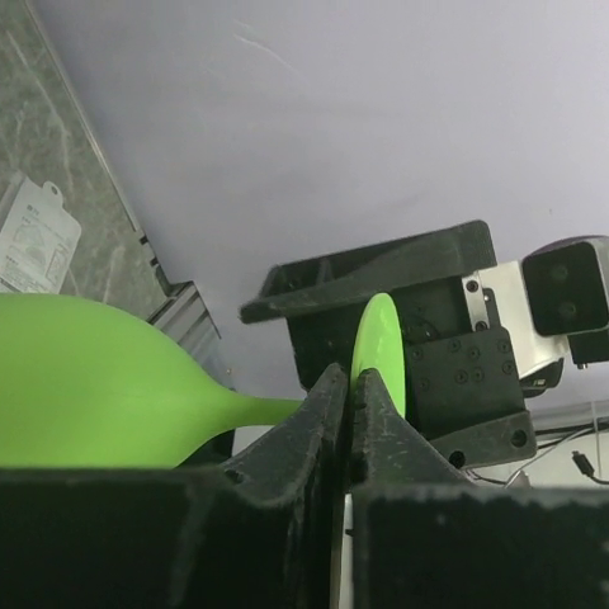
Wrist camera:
Where does the white label located at (26, 267) sit, left or right, with respect to the gripper?
Answer: Easy: left.
How much does the wrist need to advance for the fingertips to be even with the white label located at (26, 267), in cm? Round it.
Answer: 24 cm.
